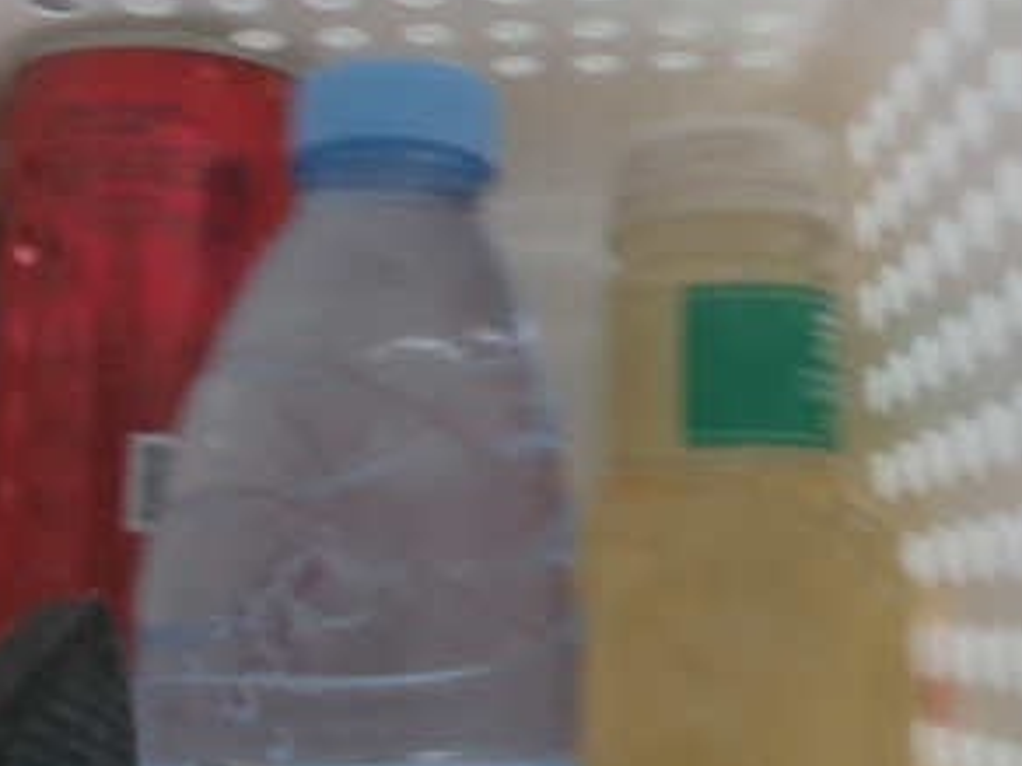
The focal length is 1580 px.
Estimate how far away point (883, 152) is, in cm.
26.9
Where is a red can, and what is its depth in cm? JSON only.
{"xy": [141, 190], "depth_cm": 26.9}
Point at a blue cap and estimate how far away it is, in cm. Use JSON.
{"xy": [369, 99], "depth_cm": 23.7}
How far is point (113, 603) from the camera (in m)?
0.256
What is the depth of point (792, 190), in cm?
26.5
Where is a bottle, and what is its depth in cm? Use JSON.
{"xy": [358, 624], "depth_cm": 20.7}
